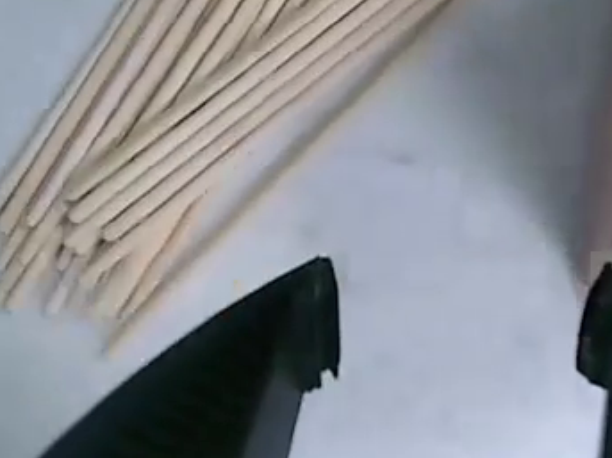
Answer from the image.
**Which is farther away in this picture, the spot at <279, 319> or the chopsticks at <234, 41>?**
The chopsticks at <234, 41>.

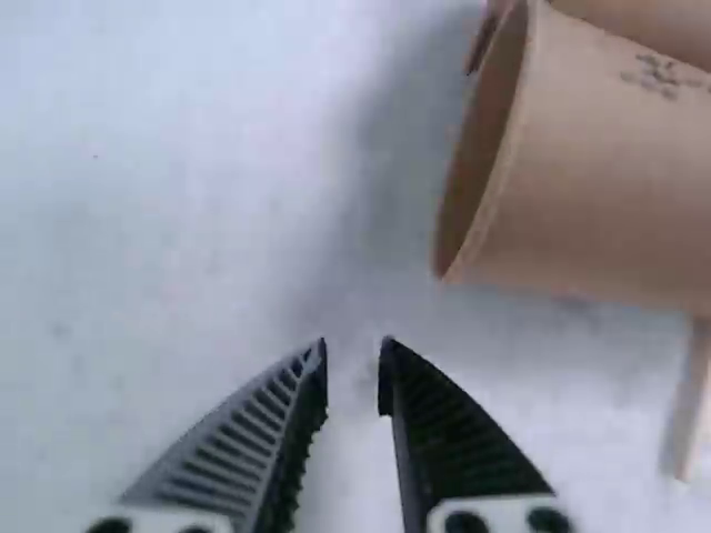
**Which is farther away in this picture, the desk at <166, 166> or the paper cup at <578, 166>?**
The desk.

